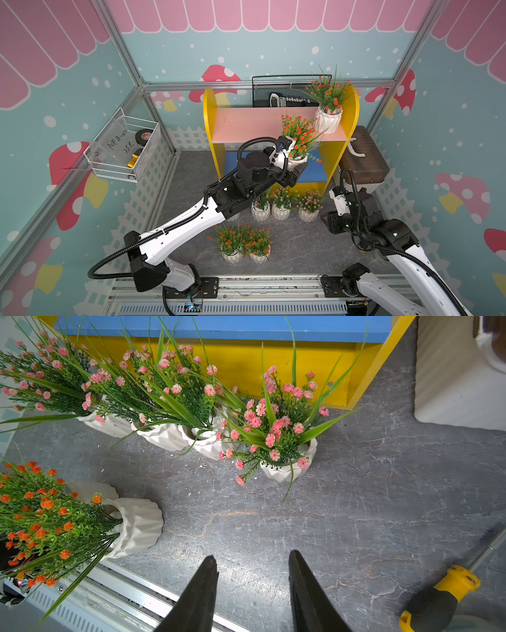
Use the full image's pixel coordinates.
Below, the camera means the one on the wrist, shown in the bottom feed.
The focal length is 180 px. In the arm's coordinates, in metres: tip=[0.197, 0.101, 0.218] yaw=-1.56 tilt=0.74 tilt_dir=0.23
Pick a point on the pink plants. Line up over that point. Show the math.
Pink plants: at (284, 436)
Going straight down, the gripper lands at: (274, 535)
Offset right in the picture ≈ 0.022 m
Offset up in the picture ≈ 0.097 m
Picture right, in the arm's axes = (cos(yaw), sin(yaw)) = (cos(-1.56), sin(-1.56)) = (0.011, -1.000)
Picture up, in the arm's axes = (-sin(yaw), cos(yaw)) = (1.000, 0.011)
Move = offset right × picture right + offset up × picture up = 0.022 × (0.011, -1.000) + 0.097 × (1.000, 0.011) = (0.097, -0.021) m
Goal = tip + move = (0.197, 0.101) + (0.097, -0.021) = (0.294, 0.080) m
Distance to move = √(0.097² + (-0.021)²) = 0.099 m
Lined up before moving (within 0.02 m)? 0.099 ≥ 0.02, so no
